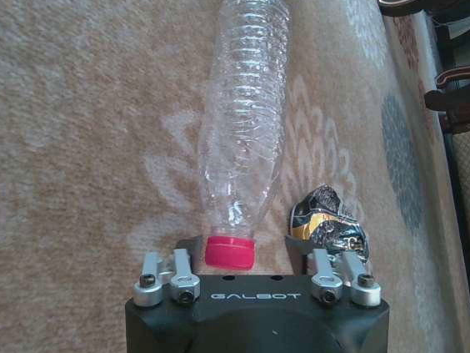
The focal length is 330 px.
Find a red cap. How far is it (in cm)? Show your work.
Location: (231, 253)
Edge pixels: (228, 269), (231, 237)
Apparent size = √((231 − 228)² + (269 − 237)²) = 32 px
Physical size ≈ 1.9 cm
Distance from the camera = focal length × physical size / apparent size = 330 × 1.9 / 32 = 19.6 cm
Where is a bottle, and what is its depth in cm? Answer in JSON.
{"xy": [242, 129], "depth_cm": 22.3}
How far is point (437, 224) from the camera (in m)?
1.122
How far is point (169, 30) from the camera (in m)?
0.245
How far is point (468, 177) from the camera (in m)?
1.647
